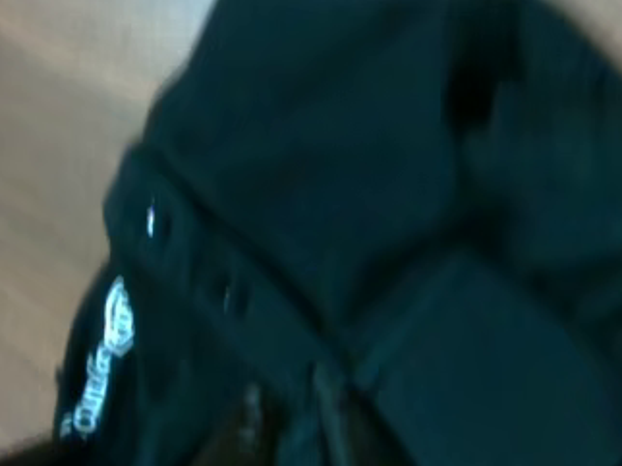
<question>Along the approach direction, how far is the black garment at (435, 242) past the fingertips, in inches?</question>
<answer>3.4</answer>
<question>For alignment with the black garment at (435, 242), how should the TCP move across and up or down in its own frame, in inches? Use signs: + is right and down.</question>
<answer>[1.4, 0.8]</answer>
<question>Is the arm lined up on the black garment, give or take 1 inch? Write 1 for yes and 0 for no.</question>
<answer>0</answer>
